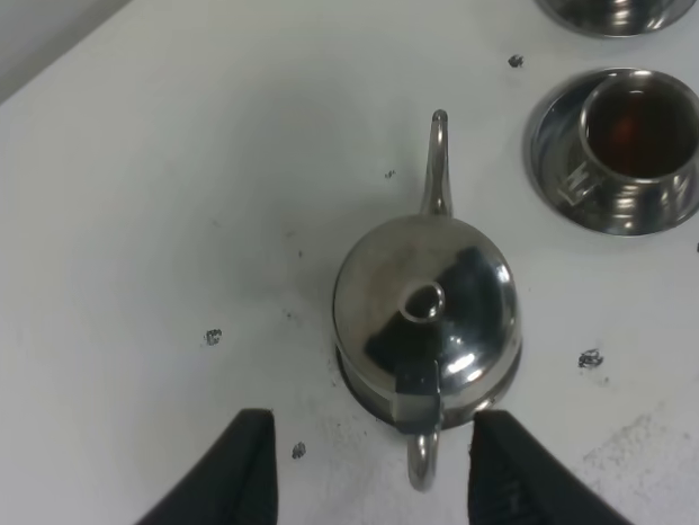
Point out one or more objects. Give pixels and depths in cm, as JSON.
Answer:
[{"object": "teapot", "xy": [428, 314], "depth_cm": 26.1}]

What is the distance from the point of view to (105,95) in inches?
16.54

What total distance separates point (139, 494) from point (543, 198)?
262mm

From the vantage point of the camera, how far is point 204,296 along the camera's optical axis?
378 millimetres

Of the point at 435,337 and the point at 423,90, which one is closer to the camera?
the point at 435,337

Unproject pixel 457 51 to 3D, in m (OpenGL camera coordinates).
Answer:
(0.062, 0.120, -0.391)

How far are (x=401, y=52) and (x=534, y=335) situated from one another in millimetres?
178

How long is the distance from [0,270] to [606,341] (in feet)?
1.111

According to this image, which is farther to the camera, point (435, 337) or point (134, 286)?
point (134, 286)

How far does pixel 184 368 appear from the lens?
0.370 metres

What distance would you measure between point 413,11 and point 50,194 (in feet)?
0.785

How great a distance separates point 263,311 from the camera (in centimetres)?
37.1

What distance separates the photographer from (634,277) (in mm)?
346

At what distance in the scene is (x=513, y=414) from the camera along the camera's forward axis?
1.112 ft

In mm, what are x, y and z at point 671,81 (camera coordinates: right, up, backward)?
(152, 85, -324)

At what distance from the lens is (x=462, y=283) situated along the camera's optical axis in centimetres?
26.3

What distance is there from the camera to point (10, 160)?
421mm
